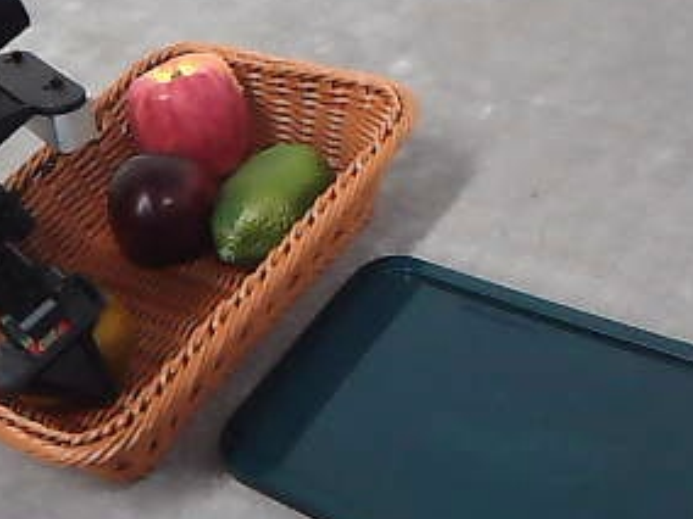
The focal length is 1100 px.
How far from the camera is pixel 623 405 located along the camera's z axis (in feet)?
1.672

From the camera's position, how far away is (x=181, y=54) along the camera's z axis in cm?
65.6

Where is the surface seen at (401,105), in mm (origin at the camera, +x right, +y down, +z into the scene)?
(29, -82, 603)

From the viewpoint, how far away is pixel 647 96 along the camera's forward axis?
0.683 metres

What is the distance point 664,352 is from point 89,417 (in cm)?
28.1

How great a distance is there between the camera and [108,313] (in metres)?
0.538

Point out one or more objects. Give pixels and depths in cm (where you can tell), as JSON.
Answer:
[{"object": "basket", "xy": [211, 310]}, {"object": "red apple", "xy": [189, 108], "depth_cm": 62.2}, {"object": "golden oval fruit", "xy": [113, 332], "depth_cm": 54.1}, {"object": "green fruit", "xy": [272, 198], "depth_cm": 57.4}, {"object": "dark purple fruit", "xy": [164, 203], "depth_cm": 58.2}, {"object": "dark teal plate", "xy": [562, 459], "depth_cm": 49.2}]

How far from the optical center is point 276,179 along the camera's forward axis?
22.85 inches

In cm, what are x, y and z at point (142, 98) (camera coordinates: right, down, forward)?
(-11.6, -9.1, 63.0)

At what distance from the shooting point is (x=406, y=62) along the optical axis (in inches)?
29.61

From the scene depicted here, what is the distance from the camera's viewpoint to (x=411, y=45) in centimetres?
76.6

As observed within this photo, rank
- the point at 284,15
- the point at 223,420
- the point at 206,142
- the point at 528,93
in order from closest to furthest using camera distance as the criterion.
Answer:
the point at 223,420
the point at 206,142
the point at 528,93
the point at 284,15

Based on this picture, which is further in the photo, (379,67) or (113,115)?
(379,67)

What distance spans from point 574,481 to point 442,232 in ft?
0.605

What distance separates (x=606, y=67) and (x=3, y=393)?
41.6 cm

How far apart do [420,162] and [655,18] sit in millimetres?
193

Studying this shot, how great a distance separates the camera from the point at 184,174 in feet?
1.929
